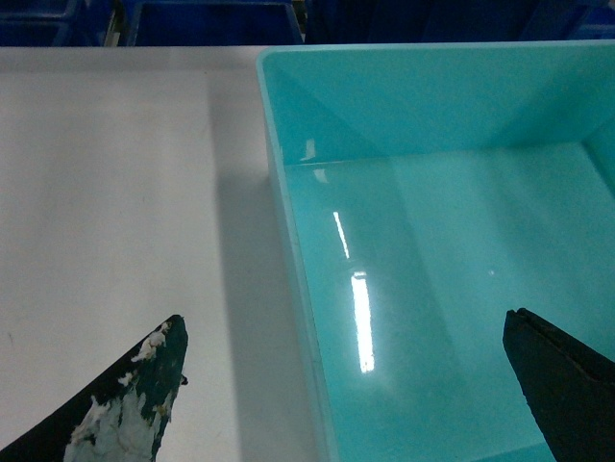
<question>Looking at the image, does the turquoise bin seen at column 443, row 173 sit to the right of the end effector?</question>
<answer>Yes</answer>
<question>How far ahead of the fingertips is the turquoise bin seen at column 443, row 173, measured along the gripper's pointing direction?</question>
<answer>22.3 cm</answer>
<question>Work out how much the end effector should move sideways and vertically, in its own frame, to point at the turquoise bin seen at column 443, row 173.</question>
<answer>Right: 9.6 cm, down: 4.4 cm</answer>
